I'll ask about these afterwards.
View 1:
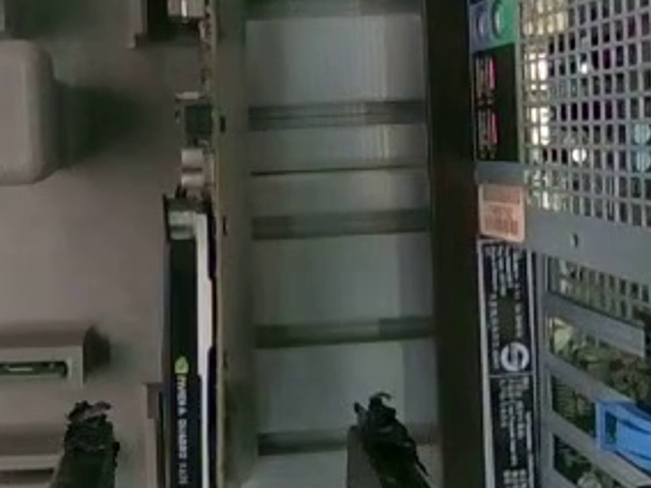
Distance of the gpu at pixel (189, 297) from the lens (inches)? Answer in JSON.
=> {"result_in": 9.7}
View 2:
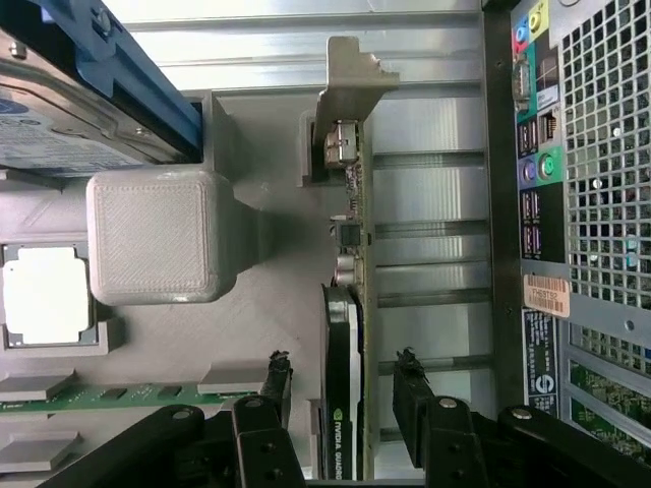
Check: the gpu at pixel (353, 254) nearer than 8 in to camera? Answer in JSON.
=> {"result": true}
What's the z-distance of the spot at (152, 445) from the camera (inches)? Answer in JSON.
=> {"result_in": 3.4}
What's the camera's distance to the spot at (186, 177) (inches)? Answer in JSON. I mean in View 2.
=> {"result_in": 3.2}
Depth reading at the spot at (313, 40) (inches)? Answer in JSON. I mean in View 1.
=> {"result_in": 12.8}
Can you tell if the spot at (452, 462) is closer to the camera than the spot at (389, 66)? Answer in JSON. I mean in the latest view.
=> {"result": true}
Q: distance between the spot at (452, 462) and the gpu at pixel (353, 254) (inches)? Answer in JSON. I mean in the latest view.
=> {"result_in": 3.4}
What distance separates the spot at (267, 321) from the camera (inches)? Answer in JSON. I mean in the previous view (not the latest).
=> {"result_in": 13.2}
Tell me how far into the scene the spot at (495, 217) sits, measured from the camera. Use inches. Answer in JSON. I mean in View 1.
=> {"result_in": 12.2}
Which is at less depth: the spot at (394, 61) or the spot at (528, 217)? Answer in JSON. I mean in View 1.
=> {"result": "spot at (528, 217)"}
